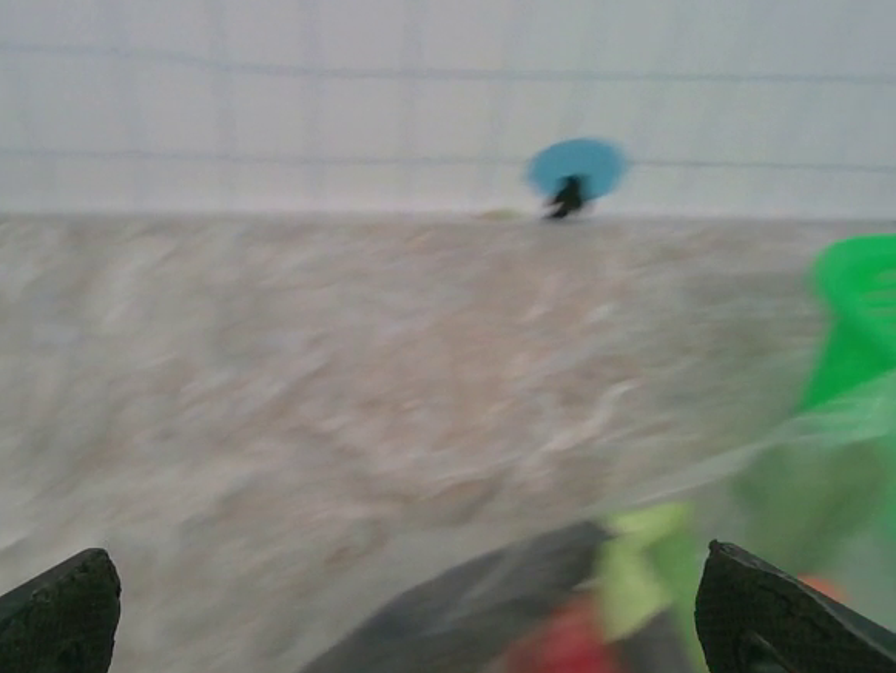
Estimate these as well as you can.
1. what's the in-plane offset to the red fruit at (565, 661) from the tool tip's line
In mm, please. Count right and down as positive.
[53, 104]
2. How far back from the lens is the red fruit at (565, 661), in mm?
199
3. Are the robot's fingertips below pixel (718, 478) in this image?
yes
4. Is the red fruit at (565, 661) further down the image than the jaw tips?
yes
